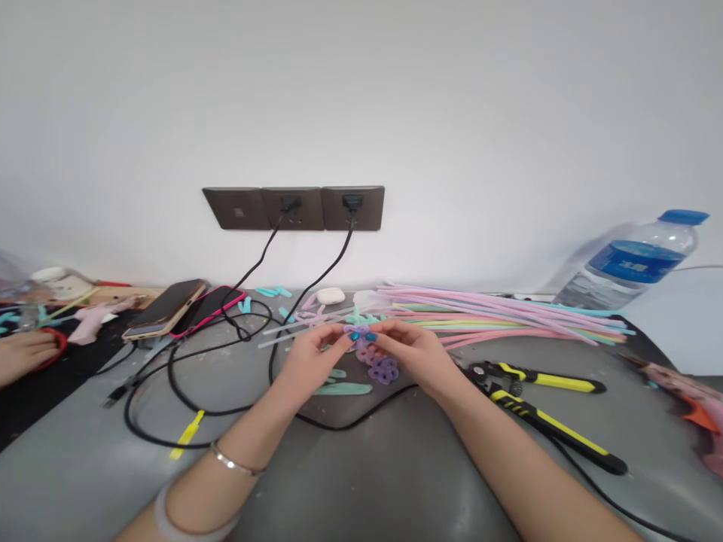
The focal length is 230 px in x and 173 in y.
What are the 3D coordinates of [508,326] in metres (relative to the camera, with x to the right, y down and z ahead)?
(0.218, 0.112, 0.380)

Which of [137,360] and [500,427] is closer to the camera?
[500,427]

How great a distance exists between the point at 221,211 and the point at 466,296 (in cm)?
41.7

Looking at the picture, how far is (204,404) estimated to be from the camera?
0.897 ft

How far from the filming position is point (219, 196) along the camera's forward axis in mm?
316

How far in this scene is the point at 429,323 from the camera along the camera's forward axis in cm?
38.8

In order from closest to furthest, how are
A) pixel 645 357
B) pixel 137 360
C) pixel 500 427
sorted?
pixel 500 427, pixel 137 360, pixel 645 357

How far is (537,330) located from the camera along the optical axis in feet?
1.201

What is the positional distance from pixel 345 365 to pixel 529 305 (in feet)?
0.951

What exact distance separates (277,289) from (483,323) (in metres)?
0.373

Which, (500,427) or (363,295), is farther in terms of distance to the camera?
(363,295)

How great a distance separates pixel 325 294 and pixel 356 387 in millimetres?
199

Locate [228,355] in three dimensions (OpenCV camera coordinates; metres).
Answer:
(-0.204, 0.171, 0.337)

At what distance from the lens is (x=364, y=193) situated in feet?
1.026

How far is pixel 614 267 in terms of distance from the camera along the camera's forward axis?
13.99 inches

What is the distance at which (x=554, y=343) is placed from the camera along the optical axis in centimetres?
37.8

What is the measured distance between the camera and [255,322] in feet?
1.295

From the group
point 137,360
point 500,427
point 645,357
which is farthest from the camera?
point 645,357

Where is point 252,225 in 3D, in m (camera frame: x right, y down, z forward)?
(-0.170, -0.094, 0.347)

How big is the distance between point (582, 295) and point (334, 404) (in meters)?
0.439

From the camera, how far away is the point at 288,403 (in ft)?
0.729

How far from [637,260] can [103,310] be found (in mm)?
845

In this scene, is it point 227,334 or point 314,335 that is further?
point 227,334
